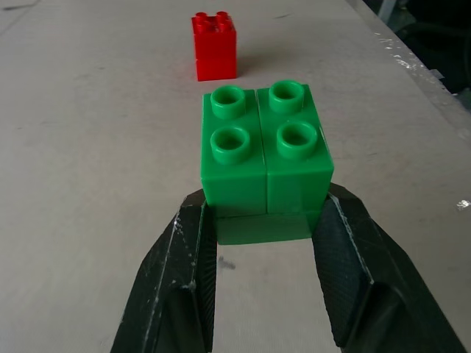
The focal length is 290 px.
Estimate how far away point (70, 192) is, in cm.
15.0
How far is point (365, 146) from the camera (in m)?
0.173
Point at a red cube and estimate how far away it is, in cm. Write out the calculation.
Location: (215, 34)
Opposite edges: (213, 16), (218, 79)
Size in pixels = √((218 − 213)² + (79 − 16)²) = 63 px
Actual size ≈ 4.4 cm
Depth = focal length × actual size ÷ size in pixels = 290 × 4.4 ÷ 63 = 20.3 cm
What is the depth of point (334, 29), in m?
0.273
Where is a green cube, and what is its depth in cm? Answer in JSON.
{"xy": [232, 165], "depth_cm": 7.5}
